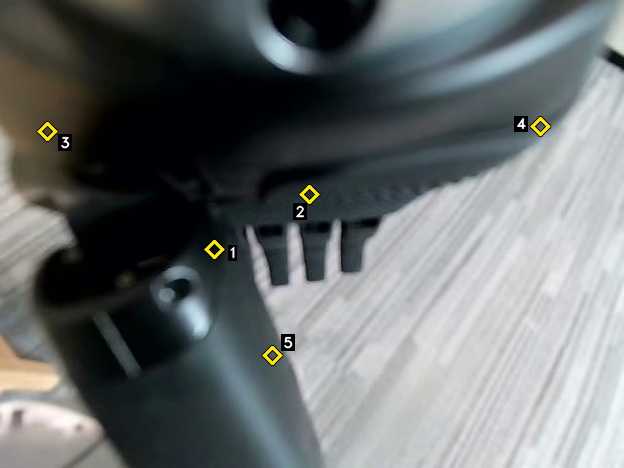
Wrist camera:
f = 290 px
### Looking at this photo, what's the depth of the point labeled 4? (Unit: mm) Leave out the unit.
55

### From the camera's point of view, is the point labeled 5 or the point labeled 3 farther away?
point labeled 5

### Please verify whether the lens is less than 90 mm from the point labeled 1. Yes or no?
yes

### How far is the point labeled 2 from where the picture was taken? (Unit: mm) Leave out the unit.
64

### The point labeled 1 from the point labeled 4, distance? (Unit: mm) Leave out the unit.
68

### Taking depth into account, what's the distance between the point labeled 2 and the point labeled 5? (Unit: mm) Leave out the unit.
43

